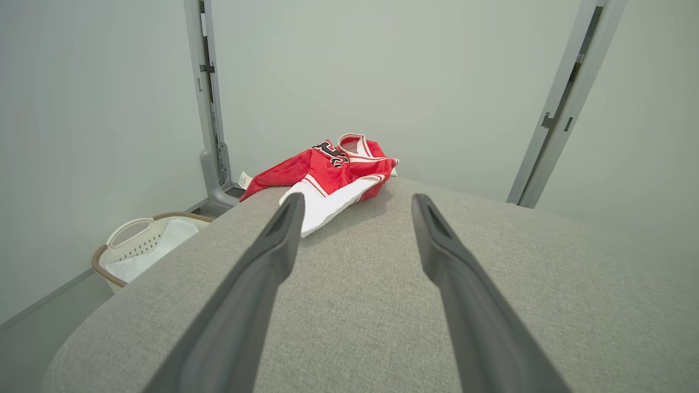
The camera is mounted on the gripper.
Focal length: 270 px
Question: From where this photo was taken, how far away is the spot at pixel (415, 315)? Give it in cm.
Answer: approximately 24.9 cm

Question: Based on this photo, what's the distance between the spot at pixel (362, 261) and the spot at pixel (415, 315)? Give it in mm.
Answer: approximately 82 mm

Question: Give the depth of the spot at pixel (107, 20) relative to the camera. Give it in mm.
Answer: approximately 522 mm

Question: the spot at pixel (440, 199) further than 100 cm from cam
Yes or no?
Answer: no

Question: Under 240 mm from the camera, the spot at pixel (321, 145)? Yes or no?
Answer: no

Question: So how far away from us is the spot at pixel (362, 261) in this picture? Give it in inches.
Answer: approximately 12.0 in

